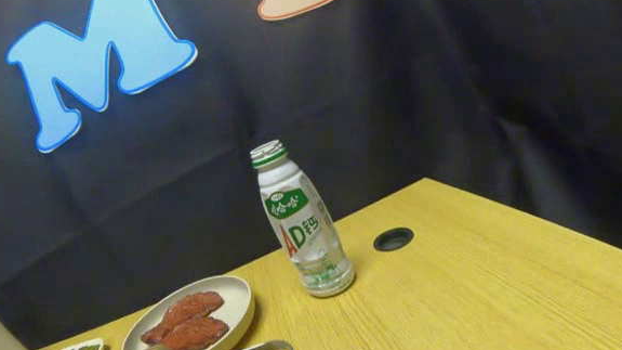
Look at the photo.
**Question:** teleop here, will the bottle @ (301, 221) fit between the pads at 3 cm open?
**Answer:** No

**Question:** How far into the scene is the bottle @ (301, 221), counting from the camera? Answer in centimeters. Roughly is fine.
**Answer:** 38 cm

